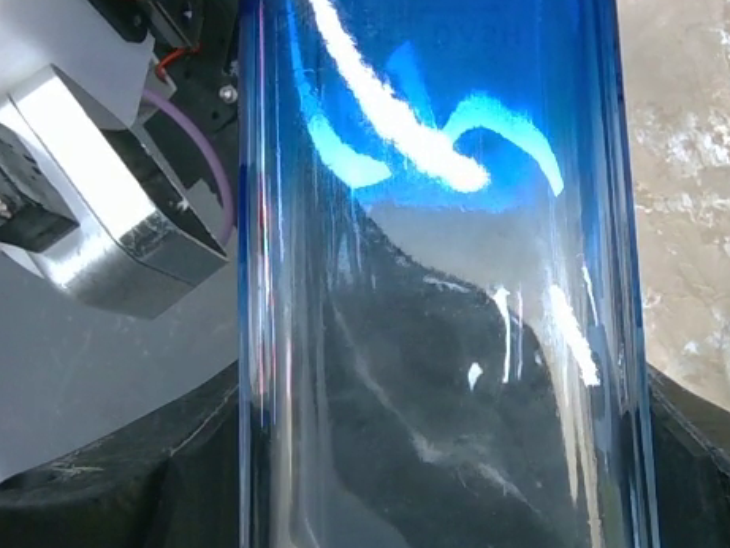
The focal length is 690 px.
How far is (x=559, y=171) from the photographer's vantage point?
97 millimetres

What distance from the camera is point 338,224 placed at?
0.104 metres

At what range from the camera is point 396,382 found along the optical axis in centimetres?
9.9

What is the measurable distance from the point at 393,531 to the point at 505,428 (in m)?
0.021

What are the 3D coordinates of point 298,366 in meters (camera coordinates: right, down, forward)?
(-0.009, 0.013, 0.101)

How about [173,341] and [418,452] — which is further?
[173,341]

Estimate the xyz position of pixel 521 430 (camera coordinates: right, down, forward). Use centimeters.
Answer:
(2.2, 2.2, 9.4)

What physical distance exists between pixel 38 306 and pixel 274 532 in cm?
62.3

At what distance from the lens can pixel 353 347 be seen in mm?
100

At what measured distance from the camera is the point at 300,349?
10.1 cm

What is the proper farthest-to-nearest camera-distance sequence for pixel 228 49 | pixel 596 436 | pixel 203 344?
1. pixel 203 344
2. pixel 228 49
3. pixel 596 436

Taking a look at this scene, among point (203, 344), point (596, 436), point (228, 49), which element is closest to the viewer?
point (596, 436)

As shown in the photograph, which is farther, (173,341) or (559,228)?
(173,341)

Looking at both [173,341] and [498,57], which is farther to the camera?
[173,341]

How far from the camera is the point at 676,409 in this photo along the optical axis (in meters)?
0.091

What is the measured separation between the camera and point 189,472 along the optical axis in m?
0.085

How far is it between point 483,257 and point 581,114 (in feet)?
0.083

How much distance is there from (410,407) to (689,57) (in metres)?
0.408

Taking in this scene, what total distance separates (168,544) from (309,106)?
6.2 centimetres

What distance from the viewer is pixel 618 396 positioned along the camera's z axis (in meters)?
0.092

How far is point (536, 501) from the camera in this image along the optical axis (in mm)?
93

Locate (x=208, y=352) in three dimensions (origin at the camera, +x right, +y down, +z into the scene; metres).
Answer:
(-0.127, 0.065, 0.591)

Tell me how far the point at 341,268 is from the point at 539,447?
38 mm
